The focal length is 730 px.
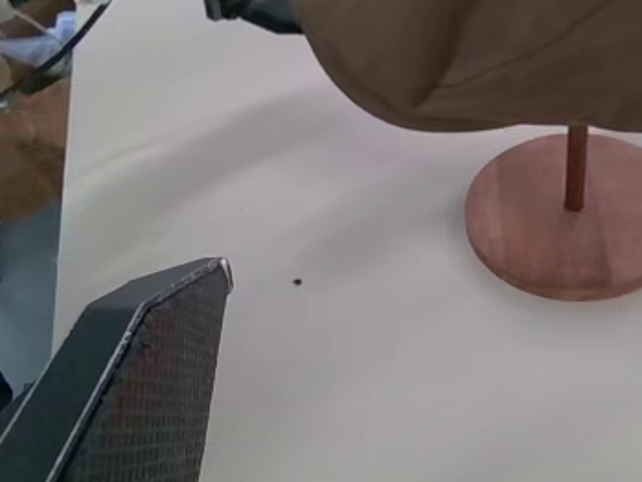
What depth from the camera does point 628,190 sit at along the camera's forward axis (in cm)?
45.3

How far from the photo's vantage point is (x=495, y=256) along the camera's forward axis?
1.437 ft

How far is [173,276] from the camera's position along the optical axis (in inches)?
3.47

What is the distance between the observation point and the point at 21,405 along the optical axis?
0.066 meters

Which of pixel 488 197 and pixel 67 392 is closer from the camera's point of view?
pixel 67 392

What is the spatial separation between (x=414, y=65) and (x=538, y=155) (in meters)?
0.200

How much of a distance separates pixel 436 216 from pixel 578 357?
0.139 m

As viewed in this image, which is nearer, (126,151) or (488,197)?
(488,197)

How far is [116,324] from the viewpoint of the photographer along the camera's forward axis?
74 mm

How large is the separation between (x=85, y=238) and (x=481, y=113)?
33.4cm

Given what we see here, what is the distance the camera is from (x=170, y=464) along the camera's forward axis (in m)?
0.081

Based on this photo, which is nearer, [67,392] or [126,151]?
[67,392]

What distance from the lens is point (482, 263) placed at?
1.466 feet

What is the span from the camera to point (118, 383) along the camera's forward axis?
2.70 inches

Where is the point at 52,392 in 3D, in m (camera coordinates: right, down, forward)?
(-0.024, 0.014, 0.067)

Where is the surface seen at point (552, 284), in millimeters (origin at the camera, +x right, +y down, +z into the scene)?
(136, 25, 415)

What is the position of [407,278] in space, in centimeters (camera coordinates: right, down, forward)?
(5.4, 2.3, 45.0)

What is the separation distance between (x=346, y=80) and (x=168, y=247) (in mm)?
225

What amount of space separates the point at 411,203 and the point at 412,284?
0.071 meters

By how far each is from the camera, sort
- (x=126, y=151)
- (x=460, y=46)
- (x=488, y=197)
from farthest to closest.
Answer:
(x=126, y=151) > (x=488, y=197) > (x=460, y=46)

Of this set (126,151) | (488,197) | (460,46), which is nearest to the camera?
(460,46)

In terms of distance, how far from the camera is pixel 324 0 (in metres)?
0.332

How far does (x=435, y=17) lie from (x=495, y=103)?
46 millimetres
